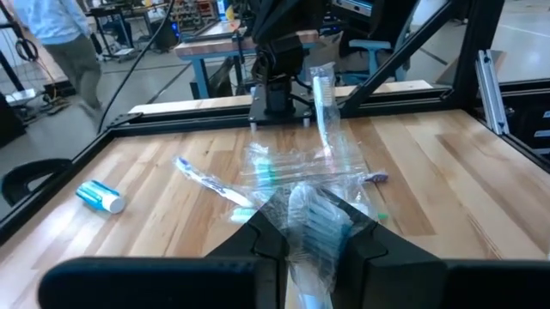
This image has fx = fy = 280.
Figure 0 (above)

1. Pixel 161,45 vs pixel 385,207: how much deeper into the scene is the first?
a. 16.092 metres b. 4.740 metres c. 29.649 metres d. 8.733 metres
b. 4.740 metres
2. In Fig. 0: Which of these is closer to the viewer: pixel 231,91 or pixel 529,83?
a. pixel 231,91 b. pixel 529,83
b. pixel 529,83
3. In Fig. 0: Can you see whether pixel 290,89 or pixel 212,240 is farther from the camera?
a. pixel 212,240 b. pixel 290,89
b. pixel 290,89
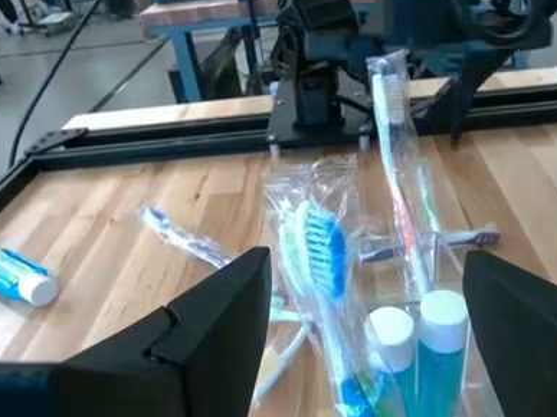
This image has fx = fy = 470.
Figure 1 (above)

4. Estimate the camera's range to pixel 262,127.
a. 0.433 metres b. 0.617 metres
b. 0.617 metres
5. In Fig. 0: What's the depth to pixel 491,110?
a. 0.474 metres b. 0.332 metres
a. 0.474 metres
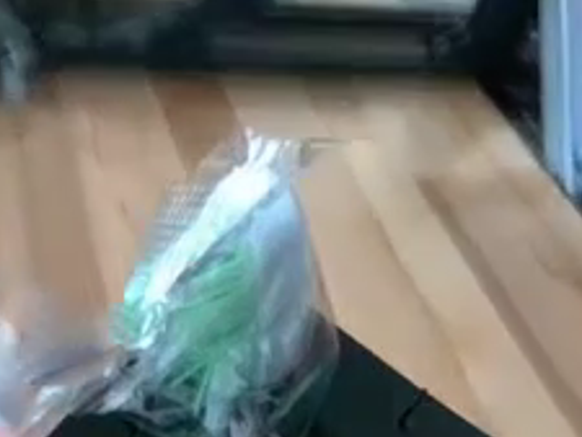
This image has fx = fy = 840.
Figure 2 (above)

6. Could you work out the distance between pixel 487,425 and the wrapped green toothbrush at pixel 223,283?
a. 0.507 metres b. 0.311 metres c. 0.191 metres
b. 0.311 metres
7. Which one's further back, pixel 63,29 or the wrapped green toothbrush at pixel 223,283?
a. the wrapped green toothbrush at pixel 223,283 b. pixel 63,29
b. pixel 63,29
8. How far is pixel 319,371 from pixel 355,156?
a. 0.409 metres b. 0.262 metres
a. 0.409 metres
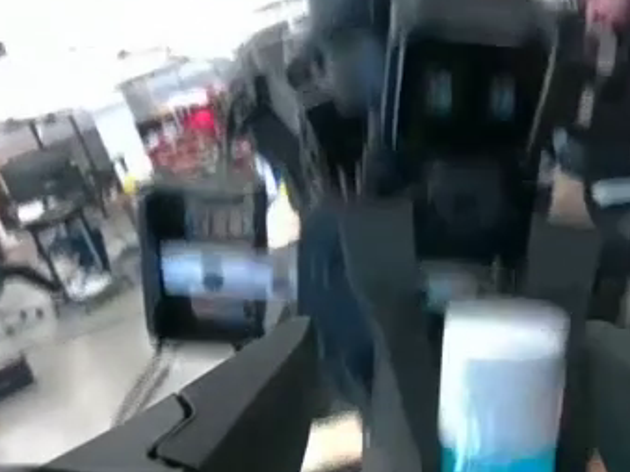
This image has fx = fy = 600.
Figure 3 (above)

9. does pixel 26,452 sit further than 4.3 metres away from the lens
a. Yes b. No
b. No
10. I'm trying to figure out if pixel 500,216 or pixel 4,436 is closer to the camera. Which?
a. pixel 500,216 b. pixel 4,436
a. pixel 500,216
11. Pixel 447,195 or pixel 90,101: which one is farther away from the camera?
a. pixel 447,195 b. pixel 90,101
b. pixel 90,101
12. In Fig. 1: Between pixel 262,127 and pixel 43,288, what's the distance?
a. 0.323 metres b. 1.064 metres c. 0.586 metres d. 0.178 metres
a. 0.323 metres
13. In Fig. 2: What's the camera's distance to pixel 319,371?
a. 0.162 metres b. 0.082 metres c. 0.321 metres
b. 0.082 metres
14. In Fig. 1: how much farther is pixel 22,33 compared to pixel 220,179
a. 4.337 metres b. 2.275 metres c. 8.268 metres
a. 4.337 metres
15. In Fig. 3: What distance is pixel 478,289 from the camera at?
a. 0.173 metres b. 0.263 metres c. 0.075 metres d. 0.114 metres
a. 0.173 metres
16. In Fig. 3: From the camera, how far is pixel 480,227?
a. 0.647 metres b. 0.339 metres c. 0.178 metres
c. 0.178 metres
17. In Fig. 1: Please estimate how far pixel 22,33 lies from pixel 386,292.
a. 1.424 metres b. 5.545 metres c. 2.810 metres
b. 5.545 metres
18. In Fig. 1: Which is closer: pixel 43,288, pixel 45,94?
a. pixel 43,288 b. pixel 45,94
a. pixel 43,288
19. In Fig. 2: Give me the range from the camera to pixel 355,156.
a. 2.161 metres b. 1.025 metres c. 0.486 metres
c. 0.486 metres
